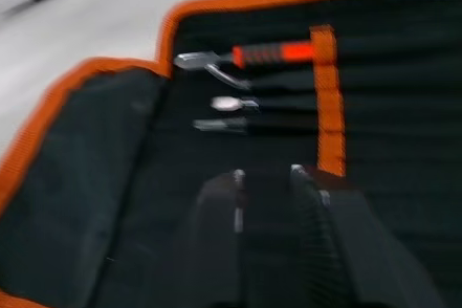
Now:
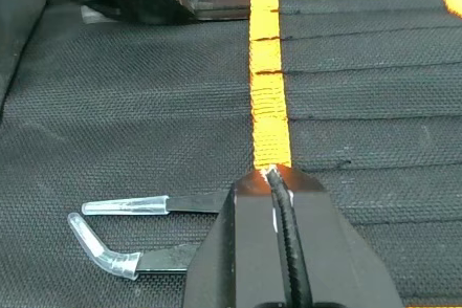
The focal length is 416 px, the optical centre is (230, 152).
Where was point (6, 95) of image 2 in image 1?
[120, 217]
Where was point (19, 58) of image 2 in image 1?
[129, 181]
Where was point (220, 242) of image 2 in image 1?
on the gripper
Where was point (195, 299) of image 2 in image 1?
on the gripper
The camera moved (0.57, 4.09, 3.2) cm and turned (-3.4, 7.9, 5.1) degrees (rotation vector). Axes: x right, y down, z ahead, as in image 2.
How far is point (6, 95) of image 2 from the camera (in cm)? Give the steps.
In image 1: (120, 217)
Lens distortion: small
Corrected for the turn = (120, 217) rotated by (3.4, -7.9, -5.1) degrees = (63, 207)
Disparity in y = 207 - 95 = 112 px
Pixels from centre = 207 - 152 = 55 px
Depth = (focal length * move down - pixels from centre * move ahead) / disparity = (416 * 4.09 - 55 * 3.2) / 112 = (1701.44 - 176) / 112 = 1525.44 / 112 = 13.6 cm
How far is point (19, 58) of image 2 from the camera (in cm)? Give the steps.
In image 1: (129, 181)
Lens distortion: small
Corrected for the turn = (129, 181) rotated by (3.4, -7.9, -5.1) degrees = (68, 169)
Disparity in y = 169 - 58 = 111 px
Pixels from centre = 169 - 152 = 17 px
Depth = (focal length * move down - pixels from centre * move ahead) / disparity = (416 * 4.09 - 17 * 3.2) / 111 = (1701.44 - 54.4) / 111 = 1647.04 / 111 = 14.8 cm
